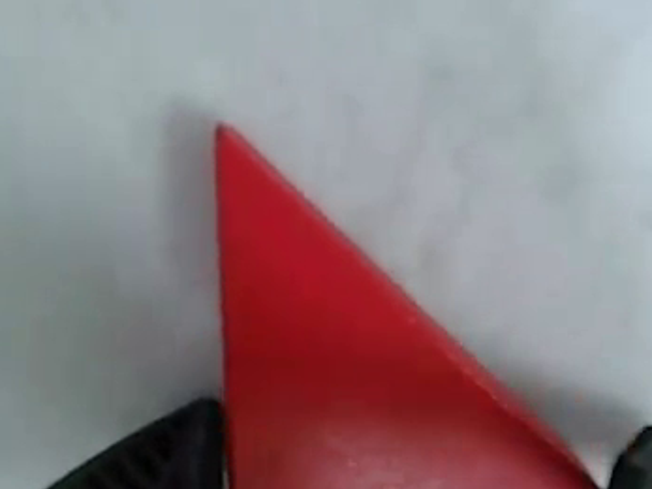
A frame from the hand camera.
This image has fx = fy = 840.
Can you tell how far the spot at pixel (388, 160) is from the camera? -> 10.9 cm
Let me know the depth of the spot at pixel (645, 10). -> 10.6 cm
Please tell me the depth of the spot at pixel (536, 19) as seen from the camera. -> 10.5 cm
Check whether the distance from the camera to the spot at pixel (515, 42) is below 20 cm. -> yes
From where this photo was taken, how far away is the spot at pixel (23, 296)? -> 11.1 cm
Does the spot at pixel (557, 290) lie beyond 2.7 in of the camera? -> yes
